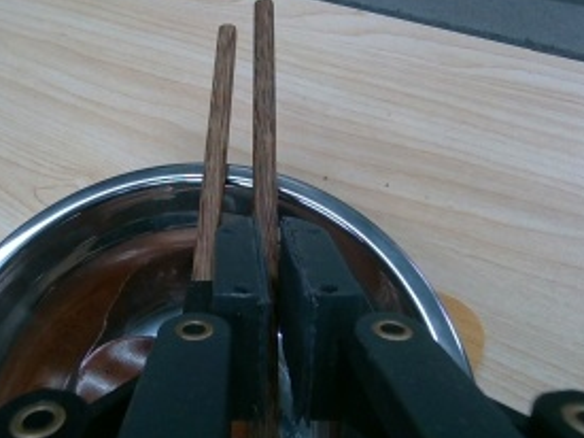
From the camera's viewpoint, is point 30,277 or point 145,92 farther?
point 145,92

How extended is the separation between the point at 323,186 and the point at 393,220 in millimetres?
32

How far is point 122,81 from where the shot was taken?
0.239 m

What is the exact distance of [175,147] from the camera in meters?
0.213

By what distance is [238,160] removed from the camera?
0.689ft

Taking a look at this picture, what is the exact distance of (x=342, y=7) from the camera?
27.7cm

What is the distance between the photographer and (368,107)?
0.755 ft

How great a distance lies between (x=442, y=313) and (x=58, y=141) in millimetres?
189

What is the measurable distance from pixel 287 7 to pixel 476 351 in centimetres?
21.4

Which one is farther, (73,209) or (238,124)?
(238,124)

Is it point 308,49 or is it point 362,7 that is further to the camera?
point 362,7

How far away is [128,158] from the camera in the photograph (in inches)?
8.20

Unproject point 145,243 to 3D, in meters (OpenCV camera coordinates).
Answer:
(-0.046, 0.008, 0.141)

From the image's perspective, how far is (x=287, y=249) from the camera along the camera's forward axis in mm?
92

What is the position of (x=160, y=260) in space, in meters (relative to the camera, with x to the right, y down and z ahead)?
(-0.043, 0.014, 0.146)

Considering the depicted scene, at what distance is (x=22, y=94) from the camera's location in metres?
0.232

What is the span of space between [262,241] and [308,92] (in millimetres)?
152

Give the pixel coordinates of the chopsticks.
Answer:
(264, 109)
